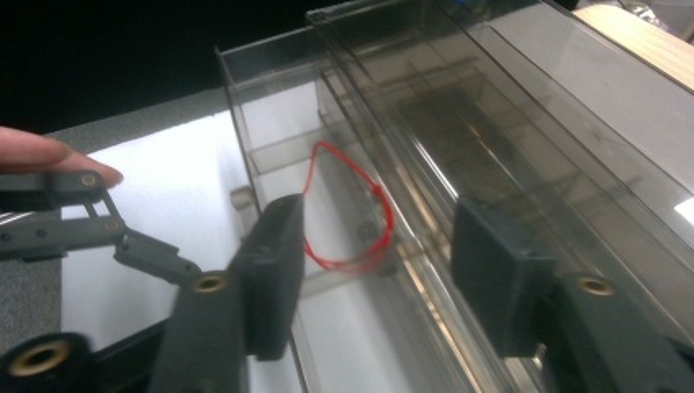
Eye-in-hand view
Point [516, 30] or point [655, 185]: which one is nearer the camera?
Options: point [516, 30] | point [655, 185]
point [655, 185]

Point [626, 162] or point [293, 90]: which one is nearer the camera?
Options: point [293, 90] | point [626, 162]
point [626, 162]

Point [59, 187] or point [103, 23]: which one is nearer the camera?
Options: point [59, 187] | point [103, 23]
point [59, 187]

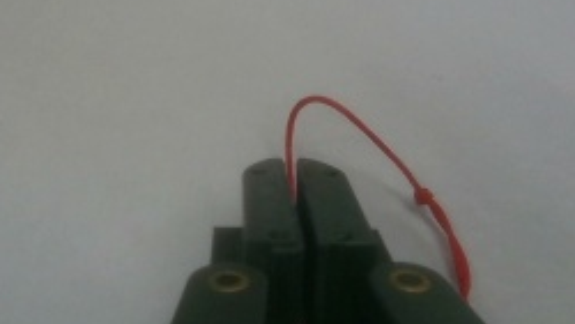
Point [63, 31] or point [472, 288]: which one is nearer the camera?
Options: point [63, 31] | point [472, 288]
point [472, 288]

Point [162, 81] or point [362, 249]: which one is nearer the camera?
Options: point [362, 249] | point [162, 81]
point [362, 249]

